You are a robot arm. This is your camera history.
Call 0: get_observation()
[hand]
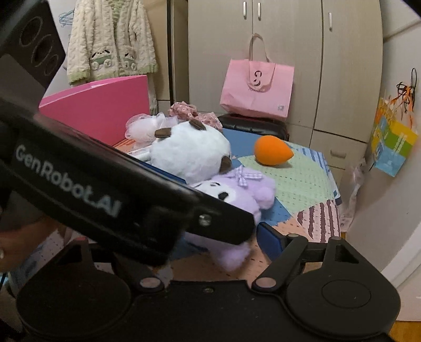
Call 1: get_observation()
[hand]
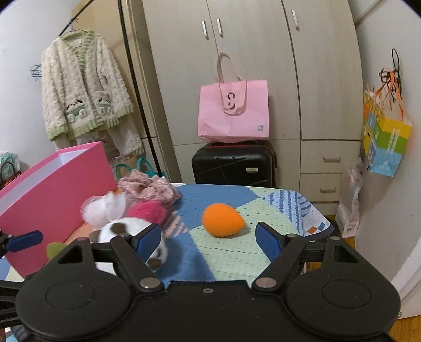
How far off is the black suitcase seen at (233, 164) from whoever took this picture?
807 millimetres.
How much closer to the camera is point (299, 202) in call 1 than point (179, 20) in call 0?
648 millimetres.
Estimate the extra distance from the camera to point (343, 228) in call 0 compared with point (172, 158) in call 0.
746 millimetres.
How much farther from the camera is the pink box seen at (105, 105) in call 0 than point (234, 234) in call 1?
36 millimetres.
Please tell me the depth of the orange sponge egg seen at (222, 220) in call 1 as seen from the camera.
221 millimetres.
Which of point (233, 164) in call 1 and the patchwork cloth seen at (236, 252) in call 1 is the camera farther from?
Point (233, 164) in call 1.
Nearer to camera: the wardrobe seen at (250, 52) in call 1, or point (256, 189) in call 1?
Point (256, 189) in call 1.
